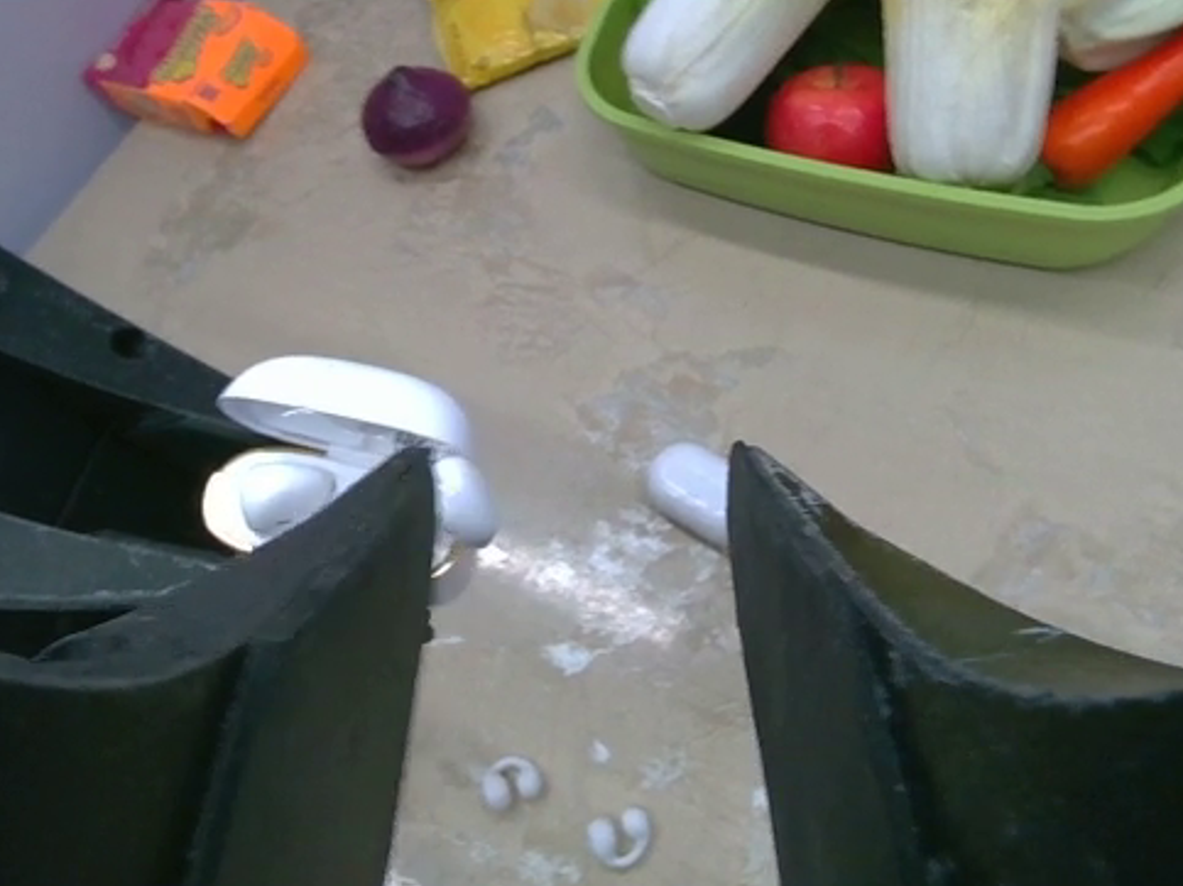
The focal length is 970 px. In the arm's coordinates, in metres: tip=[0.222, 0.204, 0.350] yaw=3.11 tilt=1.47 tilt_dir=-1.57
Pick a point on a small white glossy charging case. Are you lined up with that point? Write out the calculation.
Small white glossy charging case: pixel (341, 414)
Going straight down, the gripper lands at: (780, 807)
Gap right in the image: about -0.050 m
Gap up in the image: about 0.022 m
Image right, in the arm's axes = (cos(yaw), sin(yaw)) = (cos(3.11), sin(3.11)) = (-1.000, 0.032)
Image up, in the arm's axes = (-sin(yaw), cos(yaw)) = (-0.032, -1.000)
Move = gap right * image right + gap up * image up = -0.050 * (-1.000, 0.032) + 0.022 * (-0.032, -1.000) = (0.049, -0.024) m
New position = tip + move = (0.222, 0.204) + (0.049, -0.024) = (0.271, 0.180) m
Length of the move = sqrt(0.049^2 + (-0.024)^2) = 0.055 m
Lined up (within 0.02 m)? 0.055 >= 0.02, so no
